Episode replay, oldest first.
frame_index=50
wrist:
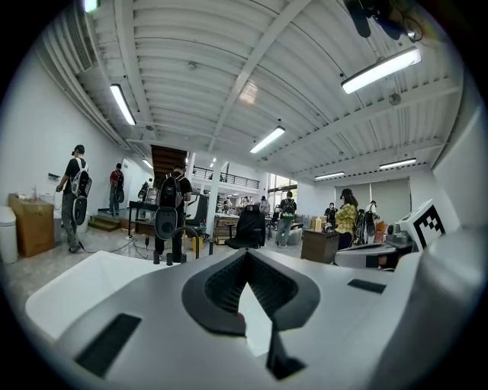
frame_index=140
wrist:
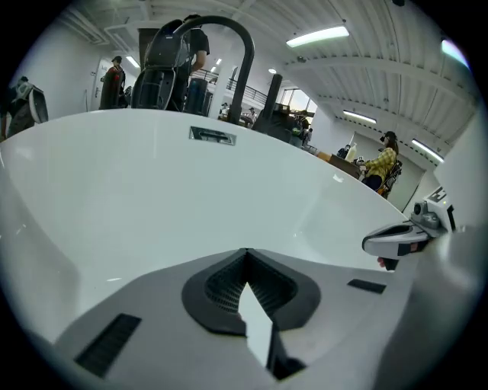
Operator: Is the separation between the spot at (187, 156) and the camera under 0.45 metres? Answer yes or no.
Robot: yes
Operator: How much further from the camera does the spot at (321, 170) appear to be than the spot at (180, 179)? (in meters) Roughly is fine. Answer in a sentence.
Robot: My estimate is 0.3 metres.
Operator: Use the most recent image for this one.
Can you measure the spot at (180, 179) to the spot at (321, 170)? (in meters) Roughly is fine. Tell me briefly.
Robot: Approximately 0.6 metres.
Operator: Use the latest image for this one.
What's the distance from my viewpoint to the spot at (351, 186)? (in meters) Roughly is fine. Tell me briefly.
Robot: Depth: 0.5 metres.
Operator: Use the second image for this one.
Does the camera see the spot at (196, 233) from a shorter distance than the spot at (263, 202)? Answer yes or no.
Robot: yes
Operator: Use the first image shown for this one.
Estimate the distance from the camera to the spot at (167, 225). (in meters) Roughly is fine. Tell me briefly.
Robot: Roughly 1.3 metres.
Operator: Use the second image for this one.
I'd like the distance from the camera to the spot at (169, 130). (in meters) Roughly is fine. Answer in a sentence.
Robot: The spot at (169, 130) sits about 0.2 metres away.
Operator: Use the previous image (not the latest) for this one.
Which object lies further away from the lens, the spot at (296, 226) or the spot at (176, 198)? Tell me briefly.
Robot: the spot at (296, 226)
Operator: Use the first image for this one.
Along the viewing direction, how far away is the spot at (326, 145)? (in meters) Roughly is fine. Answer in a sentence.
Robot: I'd say 2.5 metres.
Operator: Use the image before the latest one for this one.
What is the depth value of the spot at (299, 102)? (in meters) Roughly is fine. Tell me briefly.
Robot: 1.5 metres or so.
